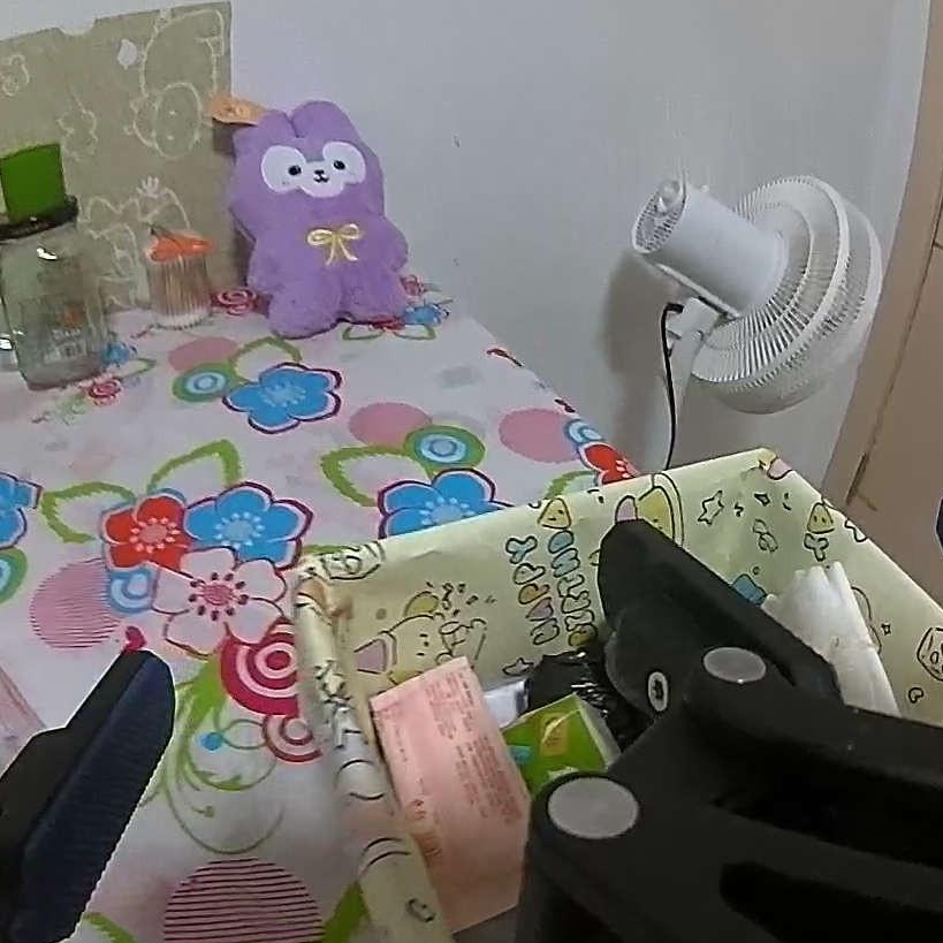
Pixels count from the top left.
Width of the purple plush bunny please.
A. 0.119 m
B. 0.178 m
C. 0.268 m
Answer: A
I'd like the distance from the camera to the purple plush bunny.
A. 0.368 m
B. 0.547 m
C. 0.814 m
Answer: B
Can you tell how far the pale yellow fabric bin is from the camera?
A. 0.241 m
B. 0.166 m
Answer: A
